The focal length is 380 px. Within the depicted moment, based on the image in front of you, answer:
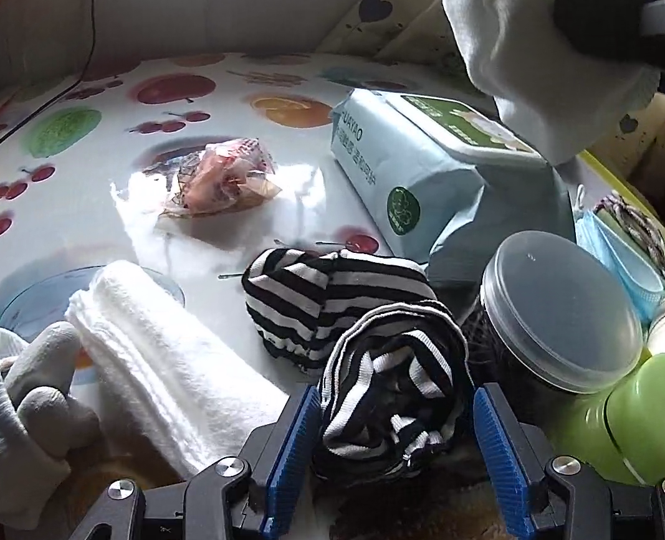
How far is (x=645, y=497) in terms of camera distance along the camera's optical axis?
52 millimetres

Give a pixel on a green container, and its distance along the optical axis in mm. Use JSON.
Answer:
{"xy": [657, 425], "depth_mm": 83}

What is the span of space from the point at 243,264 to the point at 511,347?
0.132 metres

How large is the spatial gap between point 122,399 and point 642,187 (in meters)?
1.128

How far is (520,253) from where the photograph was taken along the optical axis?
12.9cm

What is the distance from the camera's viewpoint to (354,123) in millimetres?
227

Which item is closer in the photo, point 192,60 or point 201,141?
point 201,141

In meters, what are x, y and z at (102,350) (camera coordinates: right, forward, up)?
(-0.084, 0.118, -0.027)

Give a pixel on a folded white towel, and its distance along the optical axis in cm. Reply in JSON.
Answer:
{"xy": [159, 370], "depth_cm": 12.0}

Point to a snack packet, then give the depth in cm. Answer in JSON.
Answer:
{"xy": [222, 175], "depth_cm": 20.0}

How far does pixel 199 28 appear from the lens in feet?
1.487

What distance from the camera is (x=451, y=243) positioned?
0.157m

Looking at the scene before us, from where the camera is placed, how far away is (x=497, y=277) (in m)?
0.119

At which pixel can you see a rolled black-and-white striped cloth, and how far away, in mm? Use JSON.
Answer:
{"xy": [389, 395], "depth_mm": 115}

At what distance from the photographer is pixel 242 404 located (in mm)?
116

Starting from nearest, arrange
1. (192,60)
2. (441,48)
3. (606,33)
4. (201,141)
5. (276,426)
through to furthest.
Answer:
1. (606,33)
2. (276,426)
3. (201,141)
4. (192,60)
5. (441,48)

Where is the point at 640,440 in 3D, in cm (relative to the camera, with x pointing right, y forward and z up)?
(9.9, 8.5, -5.5)

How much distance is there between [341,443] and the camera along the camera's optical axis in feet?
0.354

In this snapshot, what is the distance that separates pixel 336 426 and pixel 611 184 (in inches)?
13.37

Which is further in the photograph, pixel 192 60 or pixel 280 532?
pixel 192 60

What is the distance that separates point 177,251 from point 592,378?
0.193 meters

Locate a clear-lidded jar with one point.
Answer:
(556, 307)
